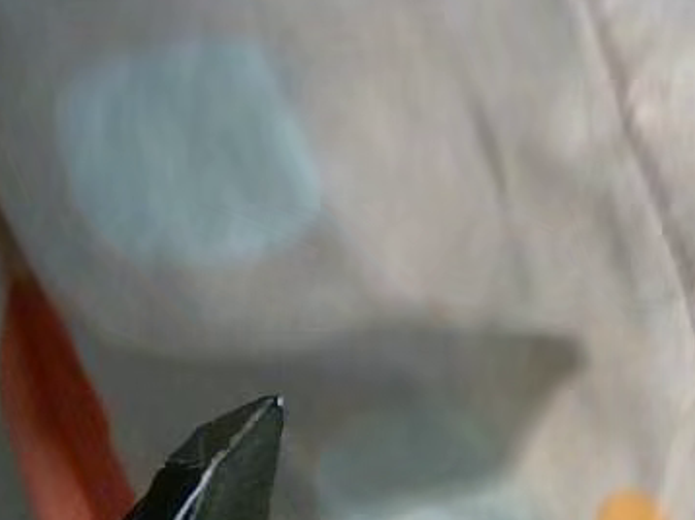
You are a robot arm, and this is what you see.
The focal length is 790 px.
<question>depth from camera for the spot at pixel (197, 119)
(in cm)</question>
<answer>Approx. 11.3 centimeters</answer>
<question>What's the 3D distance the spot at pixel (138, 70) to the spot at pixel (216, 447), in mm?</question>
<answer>Approx. 53 millimeters</answer>
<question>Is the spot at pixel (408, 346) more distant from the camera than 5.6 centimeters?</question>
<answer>Yep</answer>
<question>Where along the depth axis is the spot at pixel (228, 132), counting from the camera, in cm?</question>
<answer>Approx. 11.3 centimeters</answer>
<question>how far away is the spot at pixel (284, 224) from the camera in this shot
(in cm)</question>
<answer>Approx. 11.5 centimeters</answer>
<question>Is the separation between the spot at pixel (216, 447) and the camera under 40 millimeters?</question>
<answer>Nope</answer>
